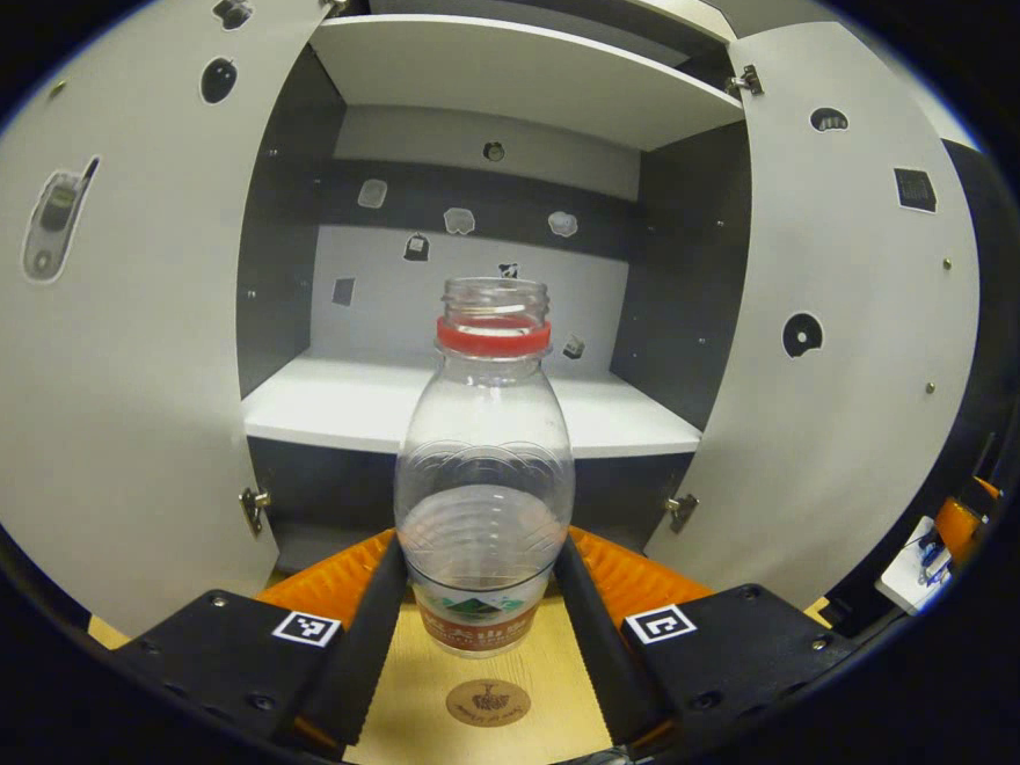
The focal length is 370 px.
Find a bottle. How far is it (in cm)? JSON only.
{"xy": [482, 500], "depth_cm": 9.2}
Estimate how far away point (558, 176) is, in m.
0.511
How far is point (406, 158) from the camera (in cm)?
47.4
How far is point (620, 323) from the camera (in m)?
0.584
